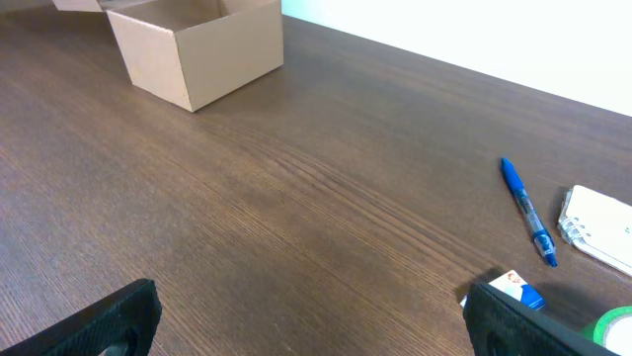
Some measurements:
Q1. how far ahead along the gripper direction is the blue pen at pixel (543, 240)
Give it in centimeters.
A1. 16.4 cm

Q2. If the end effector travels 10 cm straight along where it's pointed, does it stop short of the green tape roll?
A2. nope

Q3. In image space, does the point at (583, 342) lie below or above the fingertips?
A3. below

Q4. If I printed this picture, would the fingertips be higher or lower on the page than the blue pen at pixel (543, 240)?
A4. lower

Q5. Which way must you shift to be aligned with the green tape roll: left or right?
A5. right

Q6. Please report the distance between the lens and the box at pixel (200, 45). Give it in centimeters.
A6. 38.7 cm

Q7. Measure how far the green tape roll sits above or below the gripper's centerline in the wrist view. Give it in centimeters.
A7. down by 8.9 cm

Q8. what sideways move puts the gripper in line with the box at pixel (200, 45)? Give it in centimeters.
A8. left by 13.9 cm

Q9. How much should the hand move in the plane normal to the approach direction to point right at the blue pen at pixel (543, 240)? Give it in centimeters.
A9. right by 20.4 cm, then down by 9.8 cm

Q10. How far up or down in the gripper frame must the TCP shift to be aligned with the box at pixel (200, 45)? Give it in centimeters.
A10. up by 5.5 cm

